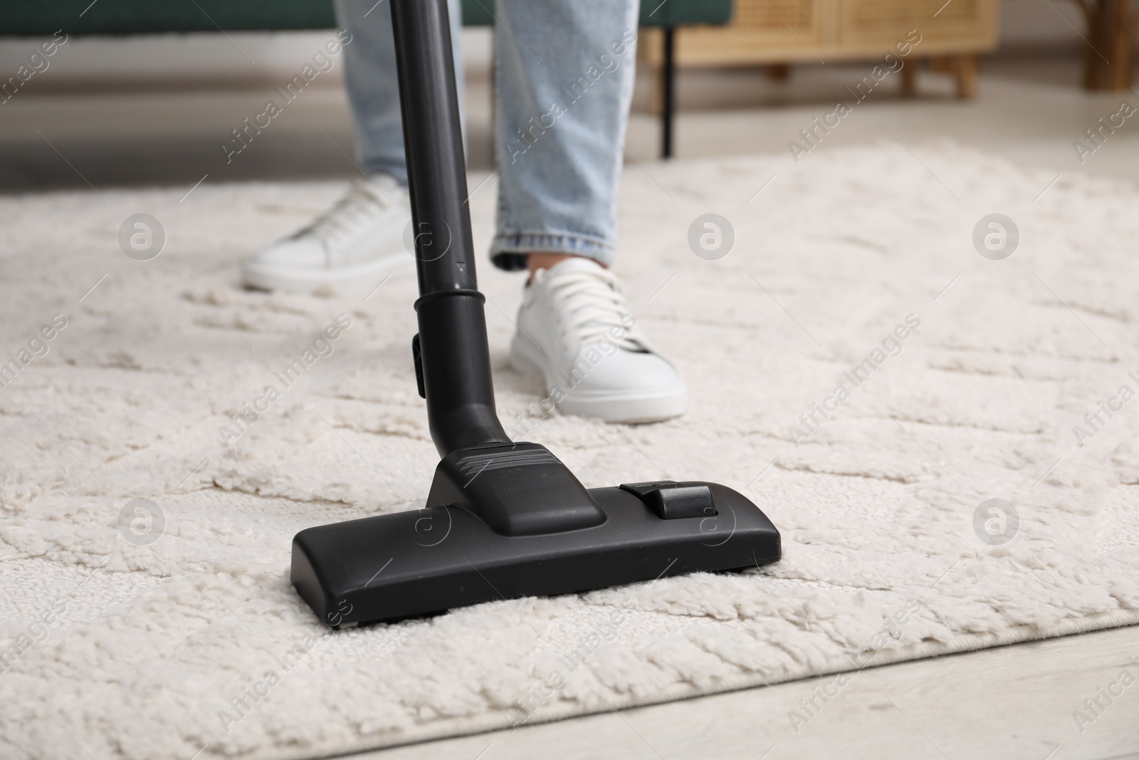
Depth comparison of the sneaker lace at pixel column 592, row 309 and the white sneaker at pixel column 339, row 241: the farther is the white sneaker.
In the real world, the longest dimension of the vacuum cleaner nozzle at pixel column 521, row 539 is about 24.9 cm.
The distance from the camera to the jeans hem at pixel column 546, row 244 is 118.9 cm.
